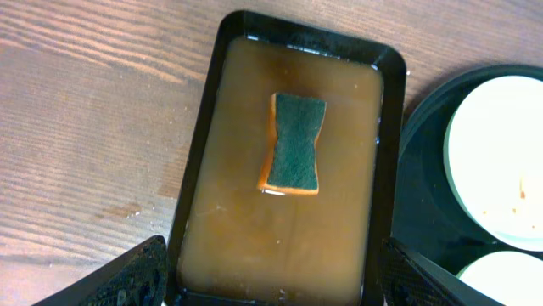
### is the green-faced sponge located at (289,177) on the gripper's right side
Yes or no?
Yes.

### How far forward, along the gripper's axis, is the green-faced sponge from the tips of the jaws? Round it.
Roughly 6 inches.

